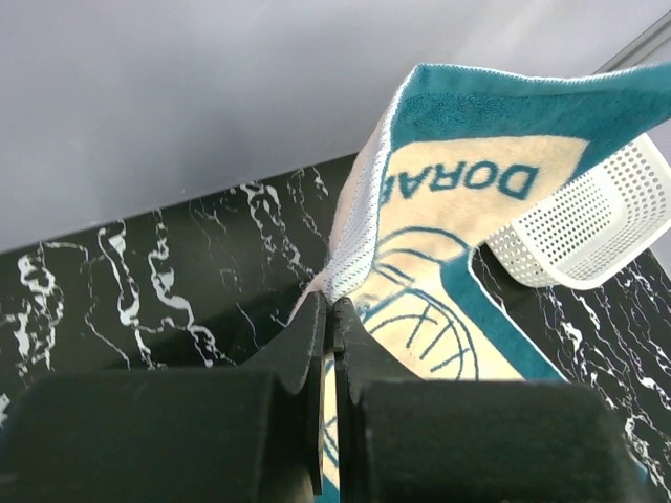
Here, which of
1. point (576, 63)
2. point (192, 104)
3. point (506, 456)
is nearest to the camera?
point (506, 456)

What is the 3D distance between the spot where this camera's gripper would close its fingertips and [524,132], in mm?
186

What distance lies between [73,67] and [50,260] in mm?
228

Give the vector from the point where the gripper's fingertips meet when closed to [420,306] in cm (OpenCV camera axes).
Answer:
(10.5, 4.4, 35.4)

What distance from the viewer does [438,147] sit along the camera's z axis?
0.26 meters

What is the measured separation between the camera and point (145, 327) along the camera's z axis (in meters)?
0.40

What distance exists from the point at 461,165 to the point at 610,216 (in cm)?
54.1

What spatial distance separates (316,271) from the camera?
477mm

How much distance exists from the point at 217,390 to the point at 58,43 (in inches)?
10.50

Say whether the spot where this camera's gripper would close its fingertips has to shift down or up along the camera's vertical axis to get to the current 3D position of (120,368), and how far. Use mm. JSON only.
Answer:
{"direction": "down", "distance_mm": 87}

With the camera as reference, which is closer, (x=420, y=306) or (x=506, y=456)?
(x=506, y=456)

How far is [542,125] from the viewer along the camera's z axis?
0.825 ft

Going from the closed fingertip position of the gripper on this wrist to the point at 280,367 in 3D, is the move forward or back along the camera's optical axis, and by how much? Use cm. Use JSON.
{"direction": "back", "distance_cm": 6.7}

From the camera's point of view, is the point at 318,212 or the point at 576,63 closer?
the point at 318,212

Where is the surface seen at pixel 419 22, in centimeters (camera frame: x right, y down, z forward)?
(7.2, -20.2, 35.1)

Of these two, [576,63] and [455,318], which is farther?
[576,63]

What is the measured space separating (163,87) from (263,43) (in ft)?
0.26

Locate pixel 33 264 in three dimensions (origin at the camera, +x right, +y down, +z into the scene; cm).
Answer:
(-29.1, 0.9, 38.6)

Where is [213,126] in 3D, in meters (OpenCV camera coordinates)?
(-0.108, -0.113, 0.357)

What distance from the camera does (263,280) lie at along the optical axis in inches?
17.88

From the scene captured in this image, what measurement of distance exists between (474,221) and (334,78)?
0.18m

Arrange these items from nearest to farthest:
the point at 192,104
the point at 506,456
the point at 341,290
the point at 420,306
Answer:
the point at 506,456 < the point at 341,290 < the point at 192,104 < the point at 420,306

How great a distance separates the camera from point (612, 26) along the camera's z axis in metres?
0.55

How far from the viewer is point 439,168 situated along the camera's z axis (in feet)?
0.90

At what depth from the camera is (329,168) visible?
1.750 feet

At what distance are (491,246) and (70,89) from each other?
0.50 meters

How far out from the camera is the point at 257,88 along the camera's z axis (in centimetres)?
33.7
